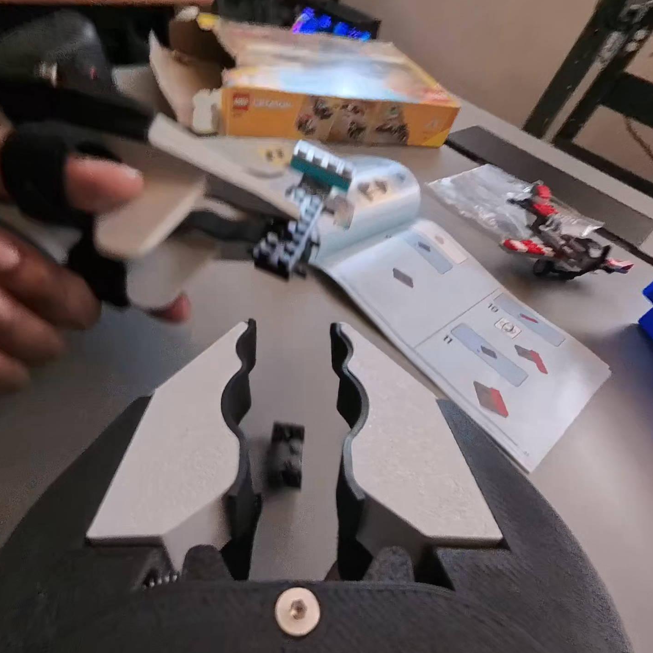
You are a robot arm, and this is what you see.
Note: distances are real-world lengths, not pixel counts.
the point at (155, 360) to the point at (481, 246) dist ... 29.6 centimetres.
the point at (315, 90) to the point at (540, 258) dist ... 26.2 centimetres.
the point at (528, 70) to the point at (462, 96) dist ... 37.5 centimetres.
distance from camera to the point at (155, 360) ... 19.8 centimetres.
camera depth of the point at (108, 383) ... 18.2 centimetres.
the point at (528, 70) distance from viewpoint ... 228.5 centimetres.
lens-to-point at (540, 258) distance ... 32.8 centimetres.
